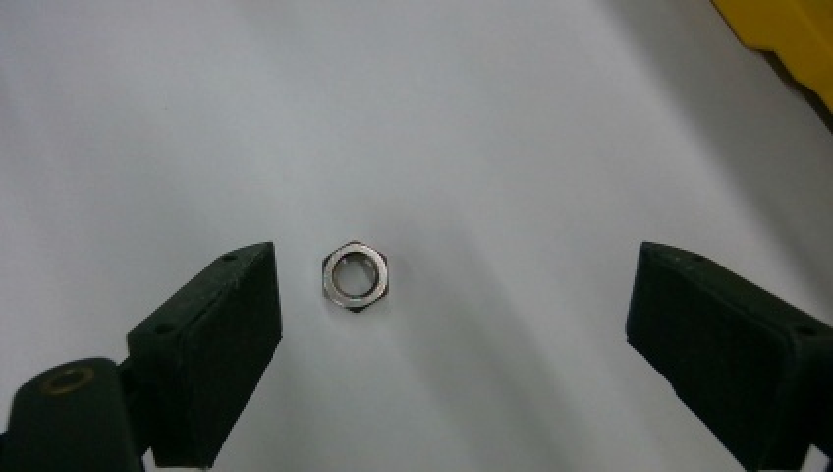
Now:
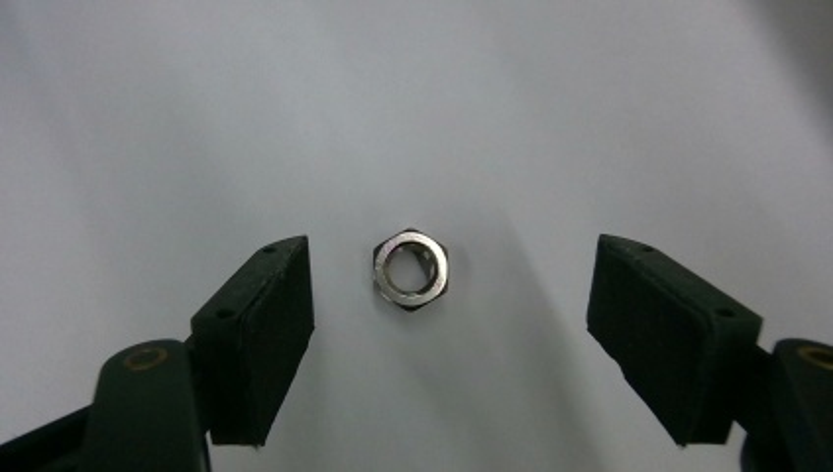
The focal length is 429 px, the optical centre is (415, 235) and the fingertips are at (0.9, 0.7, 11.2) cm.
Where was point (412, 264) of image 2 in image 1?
[357, 271]
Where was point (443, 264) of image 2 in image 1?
[383, 270]
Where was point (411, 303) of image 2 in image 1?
[357, 305]
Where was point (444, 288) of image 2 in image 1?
[385, 290]
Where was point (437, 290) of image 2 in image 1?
[378, 292]
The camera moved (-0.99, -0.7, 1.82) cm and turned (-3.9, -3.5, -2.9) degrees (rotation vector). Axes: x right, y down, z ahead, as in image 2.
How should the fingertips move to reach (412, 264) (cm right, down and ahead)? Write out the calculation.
Match in image 1: (357, 271)
Lens distortion: small
Corrected for the turn = (357, 271) rotated by (3.9, 3.5, 2.9) degrees = (383, 239)
Shift in x = 383 − 412 = -29 px
Pixels from centre = 383 − 415 = -32 px
Depth = (focal length × move right − pixels from centre × move ahead) / shift = (429 × (-0.99) − (-32) × 1.82) / (-29) = (-424.71 − (-58.24)) / (-29) = -366.47 / (-29) = 12.6 cm
Right of the camera = (x − centre x) × depth / focal length = (412 − 415) × 12.6 / 429 = -0.1 cm
Down from the camera = (y − centre y) × depth / focal length = (264 − 235) × 12.6 / 429 = 0.9 cm
From the fingertips = (right, down, depth) − fingertips = (-0.1, 0.9, 12.6) − (0.9, 0.7, 11.2) = (-1.0, 0.2, 1.4) cm
Would closing now pinch that exact spot? maybe
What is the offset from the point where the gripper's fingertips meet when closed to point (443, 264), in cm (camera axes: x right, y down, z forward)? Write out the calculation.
Match in image 1: (383, 270)
Lens distortion: small
Corrected for the turn = (383, 270) rotated by (3.9, 3.5, 2.9) degrees = (408, 240)
Shift in x = 408 − 443 = -35 px
Pixels from centre = 408 − 415 = -7 px
Depth = (focal length × move right − pixels from centre × move ahead) / shift = (429 × (-0.99) − (-7) × 1.82) / (-35) = (-424.71 − (-12.74)) / (-35) = -411.97 / (-35) = 11.8 cm
Right of the camera = (x − centre x) × depth / focal length = (443 − 415) × 11.8 / 429 = 0.8 cm
Down from the camera = (y − centre y) × depth / focal length = (264 − 235) × 11.8 / 429 = 0.8 cm
From the fingertips = (right, down, depth) − fingertips = (0.8, 0.8, 11.8) − (0.9, 0.7, 11.2) = (-0.1, 0.1, 0.6) cm
Would closing now pinch that exact spot? yes
